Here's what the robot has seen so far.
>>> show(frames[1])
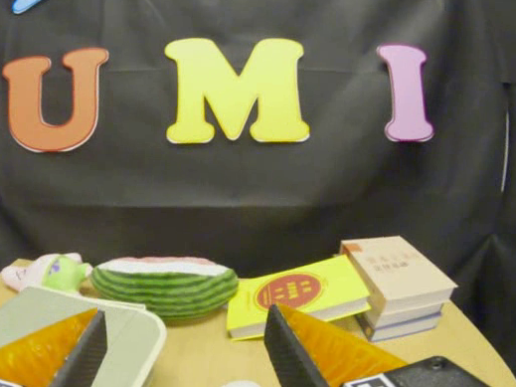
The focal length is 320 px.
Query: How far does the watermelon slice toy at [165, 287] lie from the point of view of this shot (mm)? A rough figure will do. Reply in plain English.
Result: Roughly 540 mm.
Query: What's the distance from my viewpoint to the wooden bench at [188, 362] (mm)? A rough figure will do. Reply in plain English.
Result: 490 mm from the camera.
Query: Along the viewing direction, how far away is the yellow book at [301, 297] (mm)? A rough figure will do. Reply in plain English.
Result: The depth is 588 mm.
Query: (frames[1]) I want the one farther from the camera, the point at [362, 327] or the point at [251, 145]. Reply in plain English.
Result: The point at [251, 145] is deeper.
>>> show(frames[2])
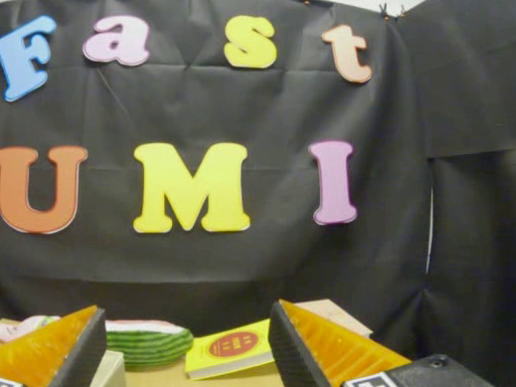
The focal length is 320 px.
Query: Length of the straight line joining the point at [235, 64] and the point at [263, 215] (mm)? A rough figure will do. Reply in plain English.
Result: My estimate is 562 mm.
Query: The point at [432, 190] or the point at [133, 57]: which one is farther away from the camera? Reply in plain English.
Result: The point at [432, 190] is farther.
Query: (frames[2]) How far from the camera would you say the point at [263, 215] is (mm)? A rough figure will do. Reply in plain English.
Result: Maybe 963 mm.
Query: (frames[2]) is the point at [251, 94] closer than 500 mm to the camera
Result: no
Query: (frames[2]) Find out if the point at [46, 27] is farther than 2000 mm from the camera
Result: no
